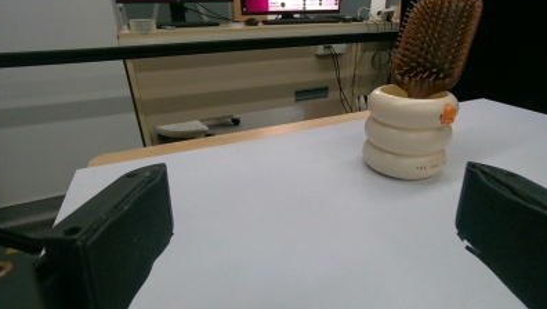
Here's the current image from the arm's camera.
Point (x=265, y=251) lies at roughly 0.260m from the camera.
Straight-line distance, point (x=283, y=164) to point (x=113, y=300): 0.348m.
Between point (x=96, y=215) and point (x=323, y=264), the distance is 0.212m.
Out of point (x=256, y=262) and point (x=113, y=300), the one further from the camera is point (x=256, y=262).
